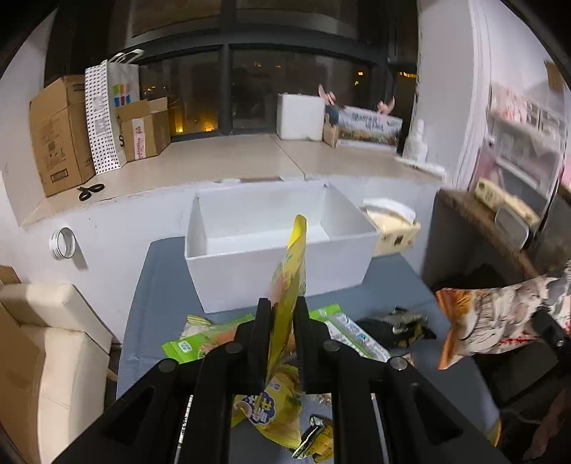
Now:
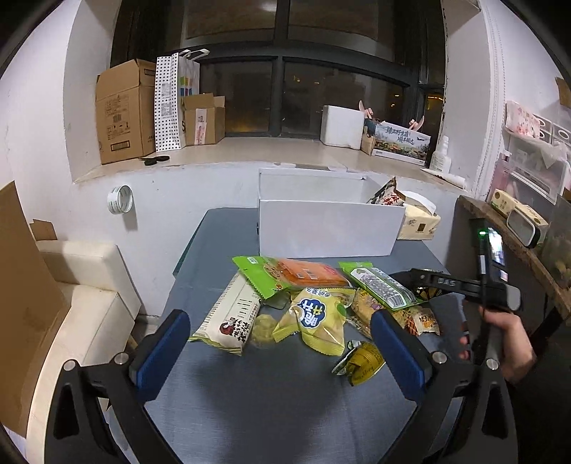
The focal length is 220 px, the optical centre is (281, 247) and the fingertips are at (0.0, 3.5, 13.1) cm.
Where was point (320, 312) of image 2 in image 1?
[269, 408]
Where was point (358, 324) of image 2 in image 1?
[321, 397]
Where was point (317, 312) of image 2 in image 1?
[266, 407]
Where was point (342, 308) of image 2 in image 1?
[294, 399]
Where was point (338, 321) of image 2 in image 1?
[292, 413]
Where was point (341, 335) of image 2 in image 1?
[296, 428]
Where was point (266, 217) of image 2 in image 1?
[199, 275]
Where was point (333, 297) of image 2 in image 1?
[284, 387]
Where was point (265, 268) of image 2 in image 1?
[201, 354]
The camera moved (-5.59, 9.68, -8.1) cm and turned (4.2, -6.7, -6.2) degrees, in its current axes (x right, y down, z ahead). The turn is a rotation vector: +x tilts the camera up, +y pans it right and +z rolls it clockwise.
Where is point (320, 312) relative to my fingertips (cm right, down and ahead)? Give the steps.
Same point in image 1: (269, 408)
Lens distortion: too large to triangulate
Depth by eye ≈ 24.8 cm
Right of the camera ≈ 4.6 cm
Down from the camera ≈ 7.7 cm
From the fingertips = (right, down, depth) - fingertips = (4.6, 7.7, 24.8) - (0.0, 3.5, 13.1) = (4.6, 4.2, 11.7) cm
Would closing now pinch that exact spot? no
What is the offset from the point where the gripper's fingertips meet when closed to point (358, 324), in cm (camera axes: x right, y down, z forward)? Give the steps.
Same point in image 1: (321, 397)
Lens distortion: too large to triangulate
Depth by eye ≈ 28.4 cm
Right of the camera ≈ 10.8 cm
Down from the camera ≈ 10.9 cm
From the fingertips = (right, down, depth) - fingertips = (10.8, 10.9, 28.4) - (0.0, 3.5, 13.1) = (10.8, 7.4, 15.3) cm
Would closing now pinch that exact spot? no
